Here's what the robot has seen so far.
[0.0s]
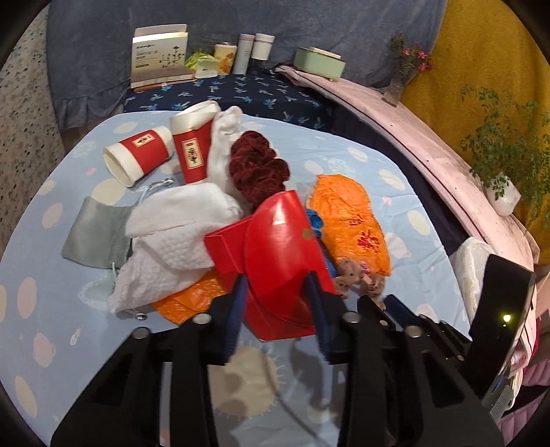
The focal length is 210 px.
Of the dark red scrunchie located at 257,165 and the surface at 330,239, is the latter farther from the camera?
yes
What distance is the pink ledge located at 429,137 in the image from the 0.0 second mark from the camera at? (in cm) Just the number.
66.1
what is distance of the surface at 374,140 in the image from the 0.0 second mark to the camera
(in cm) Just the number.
64.2
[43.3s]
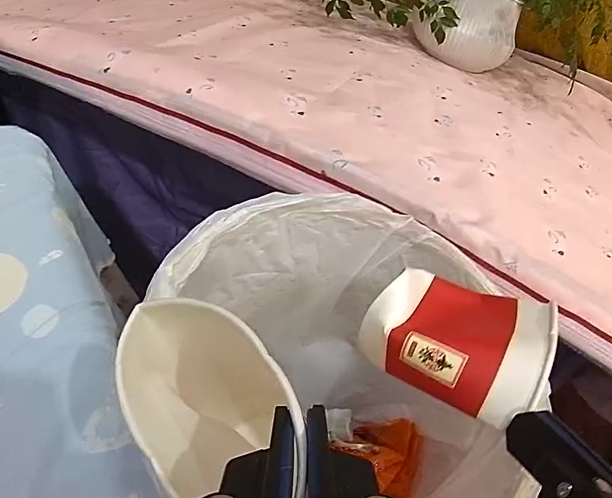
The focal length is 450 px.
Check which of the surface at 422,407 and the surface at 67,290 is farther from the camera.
surface at 422,407
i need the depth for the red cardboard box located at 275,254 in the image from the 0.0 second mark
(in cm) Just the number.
11.8
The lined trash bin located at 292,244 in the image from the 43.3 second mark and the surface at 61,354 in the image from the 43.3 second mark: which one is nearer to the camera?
surface at 61,354 in the image from the 43.3 second mark
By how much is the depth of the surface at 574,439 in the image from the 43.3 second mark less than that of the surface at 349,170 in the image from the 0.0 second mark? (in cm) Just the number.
19.7
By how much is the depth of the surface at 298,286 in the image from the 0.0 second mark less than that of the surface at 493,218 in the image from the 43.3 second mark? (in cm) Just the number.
20.4
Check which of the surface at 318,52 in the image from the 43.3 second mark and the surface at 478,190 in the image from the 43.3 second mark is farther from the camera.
surface at 318,52 in the image from the 43.3 second mark
